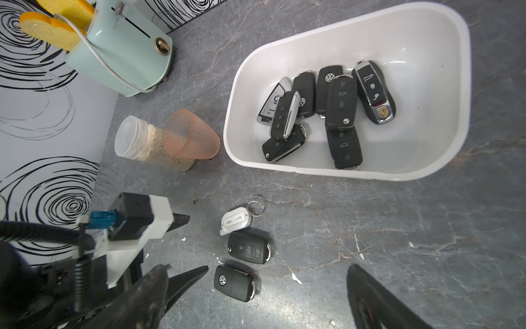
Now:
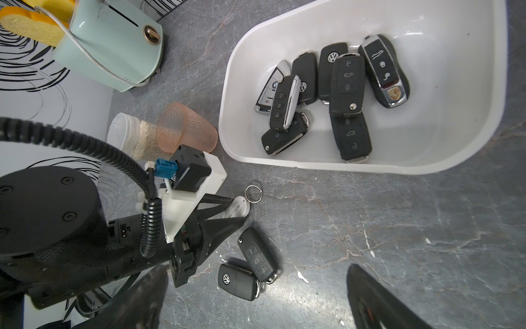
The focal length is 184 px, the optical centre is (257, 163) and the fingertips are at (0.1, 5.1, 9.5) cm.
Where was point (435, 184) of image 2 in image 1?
[417, 193]
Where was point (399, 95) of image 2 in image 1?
[387, 114]
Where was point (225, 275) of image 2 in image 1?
[221, 276]
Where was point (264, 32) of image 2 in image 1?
[269, 51]
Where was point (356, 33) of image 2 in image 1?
[350, 58]
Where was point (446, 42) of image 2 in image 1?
[426, 71]
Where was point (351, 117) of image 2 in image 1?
[344, 130]
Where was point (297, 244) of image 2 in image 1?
[293, 247]
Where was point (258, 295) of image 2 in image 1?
[253, 296]
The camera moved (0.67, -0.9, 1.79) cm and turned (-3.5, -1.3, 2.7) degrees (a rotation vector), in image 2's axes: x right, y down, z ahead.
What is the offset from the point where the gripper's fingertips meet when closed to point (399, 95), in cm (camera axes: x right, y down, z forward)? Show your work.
Match in image 1: (387, 114)
Lens distortion: small
Without the rotation = (387, 114) rotated by (3.5, 1.3, -2.7) degrees = (393, 94)
Shift in x = 393 - 399 = -6 px, too small to triangulate
Depth ≈ 18.4 cm
Right of the camera ≈ 14.2 cm
Down from the camera ≈ -6.3 cm
Offset = (right, down, depth) - fingertips = (14.2, -6.3, 18.4) - (0.1, 5.1, 9.5) = (14.1, -11.4, 8.9) cm
If I closed now, would that point be between the fingertips? no
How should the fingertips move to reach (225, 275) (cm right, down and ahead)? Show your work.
Match in image 1: (221, 276)
Lens distortion: small
Without the rotation = (221, 276) rotated by (3.5, 1.3, -2.7) degrees = (231, 262)
Shift in y = 262 - 275 = -13 px
Pixels from centre = 262 - 163 = 99 px
Depth = (focal length · move down - pixels from centre · move ahead) / shift = (184 · (-0.9) - 99 · 1.79) / (-13) = (-165.6 - 177.21) / (-13) = -342.81 / (-13) = 26.4 cm
Right of the camera ≈ -4.6 cm
Down from the camera ≈ 14.9 cm
Offset = (right, down, depth) - fingertips = (-4.6, 14.9, 26.4) - (0.1, 5.1, 9.5) = (-4.7, 9.8, 16.9) cm
If I closed now, would that point be between the fingertips? no
